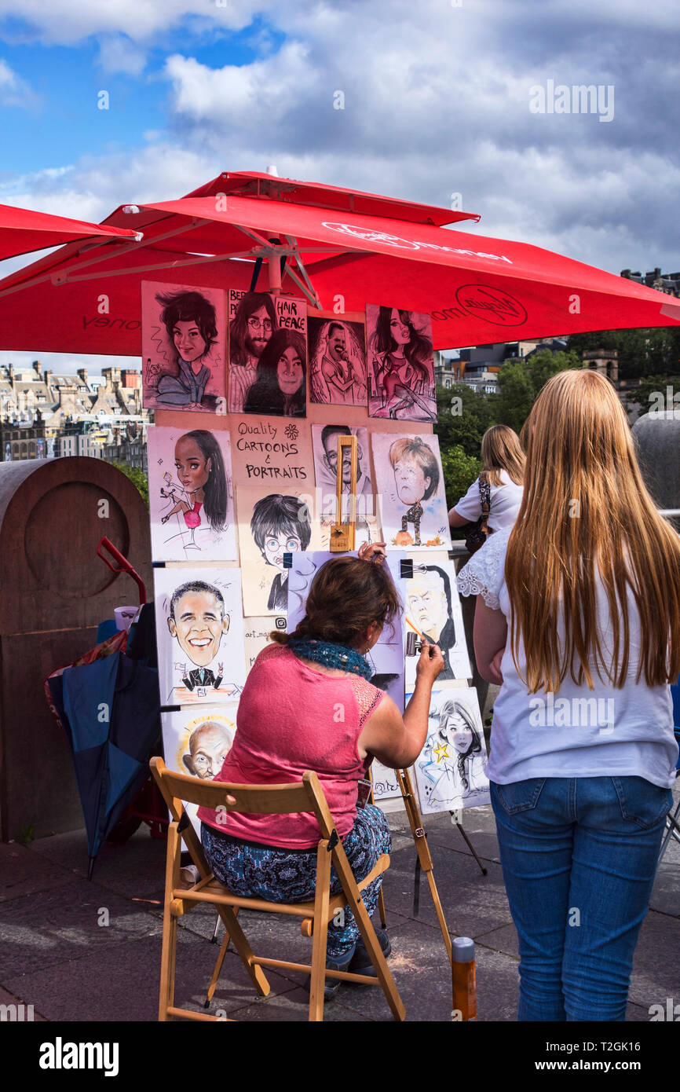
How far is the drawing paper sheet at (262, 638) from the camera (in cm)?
374.4
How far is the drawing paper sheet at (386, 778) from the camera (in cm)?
368.0
